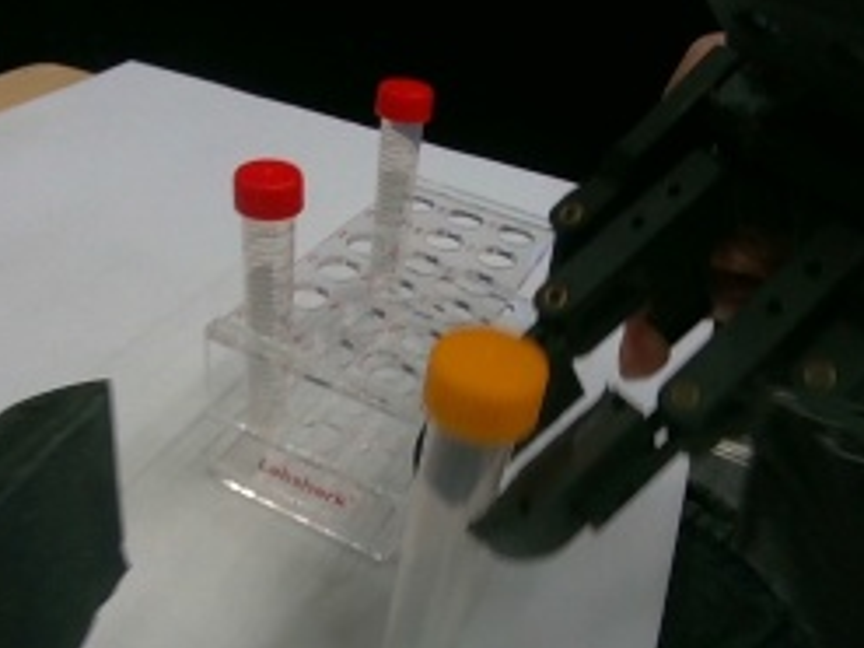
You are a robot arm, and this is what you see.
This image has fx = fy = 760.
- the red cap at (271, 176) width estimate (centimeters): 1.9
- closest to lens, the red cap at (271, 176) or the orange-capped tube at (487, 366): orange-capped tube
